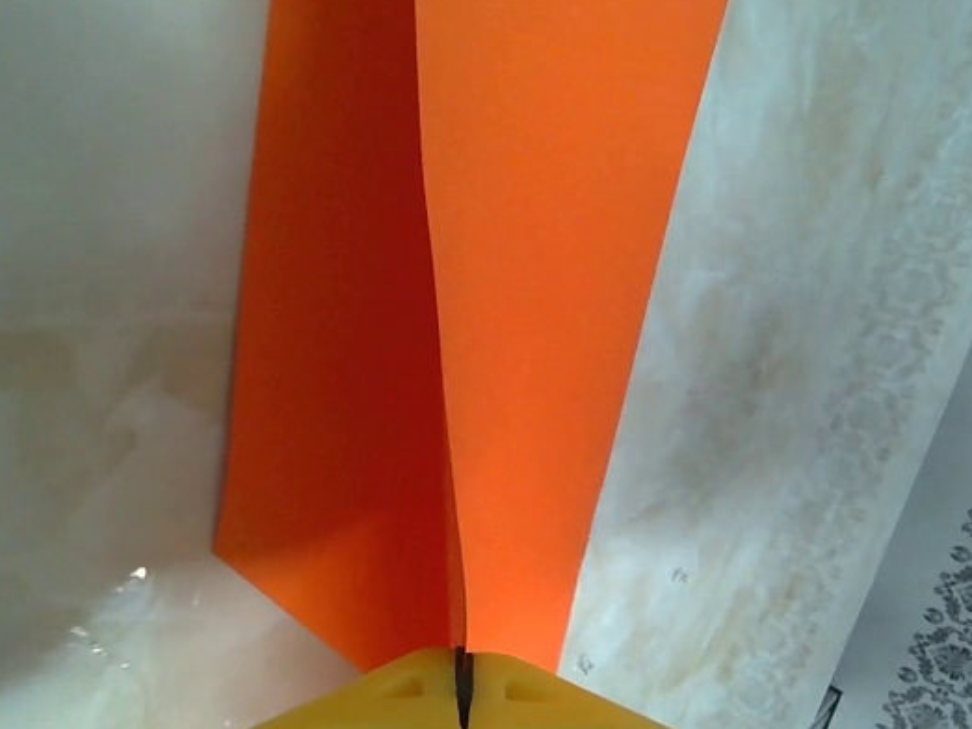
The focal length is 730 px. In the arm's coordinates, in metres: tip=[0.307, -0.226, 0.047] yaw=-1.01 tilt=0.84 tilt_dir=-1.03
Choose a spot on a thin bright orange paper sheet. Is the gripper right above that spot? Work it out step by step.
Thin bright orange paper sheet: at (474, 134)
Going straight down, the gripper lands at: (334, 599)
Gap right in the image: about 0.033 m
Gap up in the image: about 0.063 m
Image right, in the arm's axes = (cos(yaw), sin(yaw)) = (cos(-1.01), sin(-1.01)) = (0.532, -0.847)
Image up, in the arm's axes = (-sin(yaw), cos(yaw)) = (0.847, 0.532)
Move = gap right * image right + gap up * image up = 0.033 * (0.532, -0.847) + 0.063 * (0.847, 0.532) = (0.071, 0.006) m
New position = tip + move = (0.307, -0.226) + (0.071, 0.006) = (0.378, -0.220) m
Distance to move = sqrt(0.071^2 + 0.006^2) = 0.071 m
Lined up (within 0.02 m)? 0.071 >= 0.02, so no
